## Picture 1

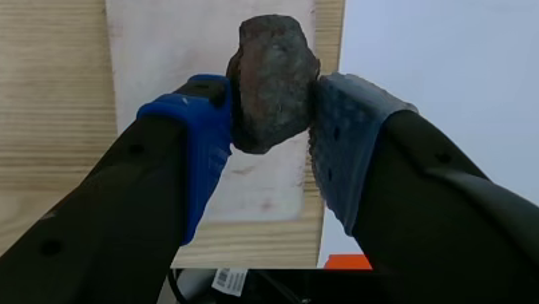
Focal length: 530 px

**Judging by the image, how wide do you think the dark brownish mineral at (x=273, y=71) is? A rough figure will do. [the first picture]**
2 cm

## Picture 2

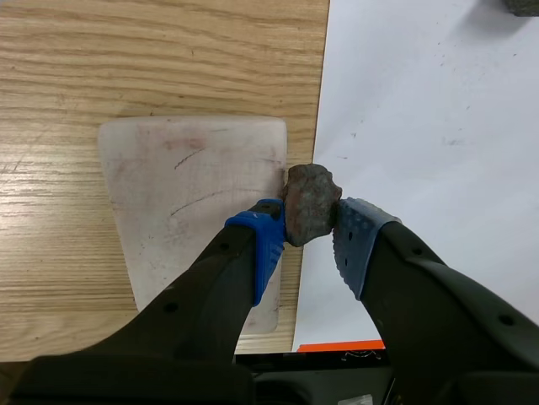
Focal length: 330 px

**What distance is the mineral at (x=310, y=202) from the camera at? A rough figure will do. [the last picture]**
13 cm

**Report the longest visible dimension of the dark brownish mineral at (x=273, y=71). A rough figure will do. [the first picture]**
3 cm

